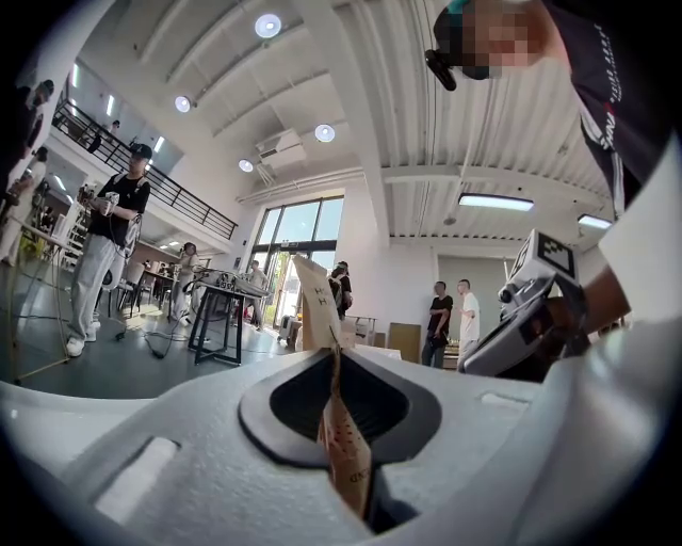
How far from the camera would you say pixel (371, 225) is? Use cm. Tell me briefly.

Seen from the camera, pixel (371, 225) lies at a depth of 387.5 cm.

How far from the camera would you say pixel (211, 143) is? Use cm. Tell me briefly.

Seen from the camera, pixel (211, 143) lies at a depth of 409.6 cm.

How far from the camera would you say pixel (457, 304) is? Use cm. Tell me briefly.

Seen from the camera, pixel (457, 304) lies at a depth of 277.0 cm.

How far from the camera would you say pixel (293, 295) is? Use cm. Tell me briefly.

Seen from the camera, pixel (293, 295) lies at a depth of 434.0 cm.

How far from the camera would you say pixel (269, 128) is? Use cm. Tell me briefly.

Seen from the camera, pixel (269, 128) lies at a depth of 408.9 cm.

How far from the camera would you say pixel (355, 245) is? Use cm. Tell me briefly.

Seen from the camera, pixel (355, 245) lies at a depth of 383.2 cm.

